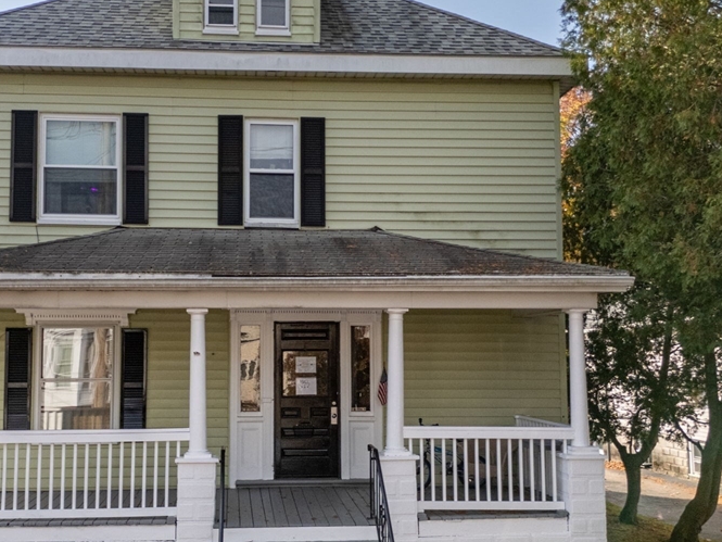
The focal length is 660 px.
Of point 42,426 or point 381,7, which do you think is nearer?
point 42,426

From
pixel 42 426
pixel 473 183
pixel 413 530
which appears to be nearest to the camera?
pixel 413 530

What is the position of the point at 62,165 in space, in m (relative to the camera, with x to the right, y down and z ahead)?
(-4.10, -1.45, 8.78)

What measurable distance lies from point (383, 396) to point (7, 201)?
224 inches

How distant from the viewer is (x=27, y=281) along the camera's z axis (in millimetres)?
6536

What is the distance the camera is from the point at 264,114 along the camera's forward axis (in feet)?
30.5

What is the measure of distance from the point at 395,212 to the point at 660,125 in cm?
334

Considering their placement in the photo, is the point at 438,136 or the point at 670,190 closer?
the point at 670,190

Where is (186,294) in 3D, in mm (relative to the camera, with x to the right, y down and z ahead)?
(-1871, 255, 6905)

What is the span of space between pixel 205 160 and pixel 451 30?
166 inches

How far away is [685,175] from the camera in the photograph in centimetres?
778

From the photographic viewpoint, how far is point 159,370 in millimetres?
8590

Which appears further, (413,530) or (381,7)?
(381,7)

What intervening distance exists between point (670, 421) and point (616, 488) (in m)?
6.62

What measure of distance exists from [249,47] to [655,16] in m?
5.01

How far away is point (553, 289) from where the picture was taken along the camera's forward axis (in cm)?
744

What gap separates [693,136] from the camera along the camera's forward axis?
25.0 ft

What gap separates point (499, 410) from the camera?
30.4ft

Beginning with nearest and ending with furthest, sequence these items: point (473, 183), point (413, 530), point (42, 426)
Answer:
point (413, 530) < point (42, 426) < point (473, 183)

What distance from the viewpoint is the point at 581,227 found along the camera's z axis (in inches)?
400

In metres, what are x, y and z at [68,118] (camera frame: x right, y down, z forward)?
(-4.02, -2.10, 8.84)

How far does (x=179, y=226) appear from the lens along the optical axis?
353 inches

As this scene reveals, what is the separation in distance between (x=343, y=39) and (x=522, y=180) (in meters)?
3.30
